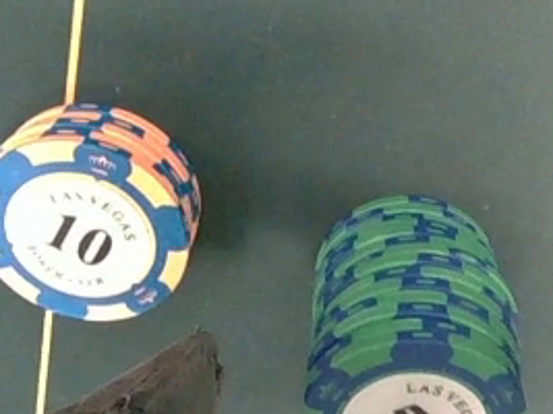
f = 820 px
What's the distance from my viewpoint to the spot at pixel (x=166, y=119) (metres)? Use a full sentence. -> The distance from the camera to the spot at pixel (x=166, y=119) is 0.17m.
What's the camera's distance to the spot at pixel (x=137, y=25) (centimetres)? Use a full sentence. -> The range from the camera to the spot at pixel (x=137, y=25) is 16cm.
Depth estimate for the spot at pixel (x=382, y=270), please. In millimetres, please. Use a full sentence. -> The range from the camera to the spot at pixel (x=382, y=270) is 147mm.
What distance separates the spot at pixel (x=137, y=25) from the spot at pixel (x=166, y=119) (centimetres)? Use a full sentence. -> The spot at pixel (x=137, y=25) and the spot at pixel (x=166, y=119) sit about 2cm from each other.
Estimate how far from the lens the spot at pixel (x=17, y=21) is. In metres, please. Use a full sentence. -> The camera is separated from the spot at pixel (x=17, y=21) by 0.16m.
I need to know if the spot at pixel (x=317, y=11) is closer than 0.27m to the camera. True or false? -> True.
